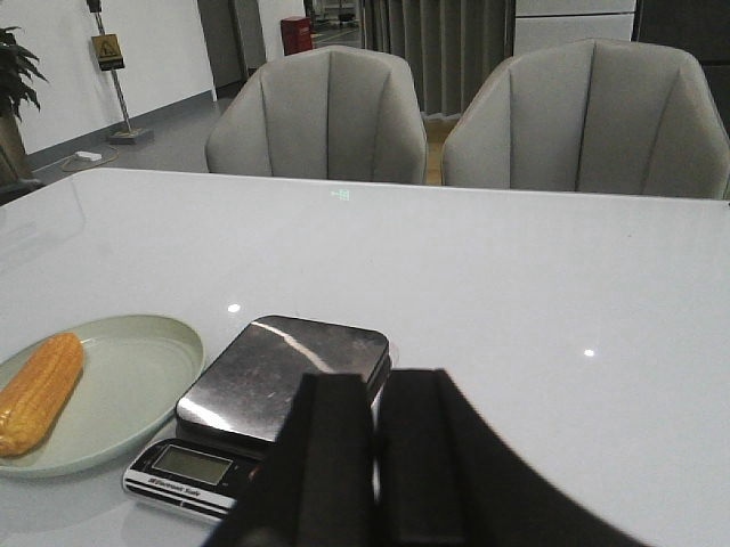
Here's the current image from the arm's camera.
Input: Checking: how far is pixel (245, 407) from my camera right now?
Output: 425 millimetres
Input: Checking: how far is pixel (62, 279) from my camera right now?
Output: 718 millimetres
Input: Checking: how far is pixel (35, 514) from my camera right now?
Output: 398 millimetres
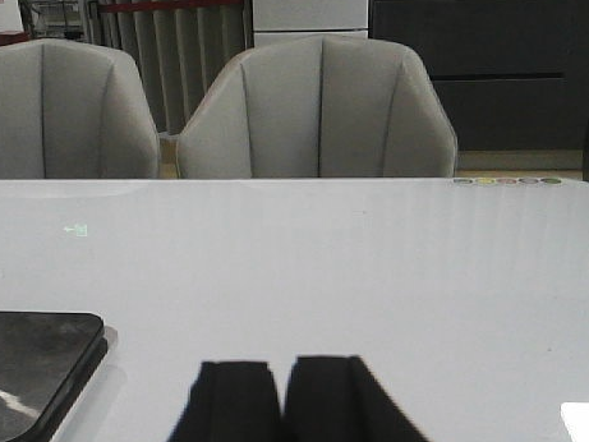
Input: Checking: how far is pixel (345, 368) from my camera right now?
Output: 115 millimetres
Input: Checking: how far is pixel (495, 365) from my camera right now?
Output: 468 millimetres
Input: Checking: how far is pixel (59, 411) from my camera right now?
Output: 373 millimetres
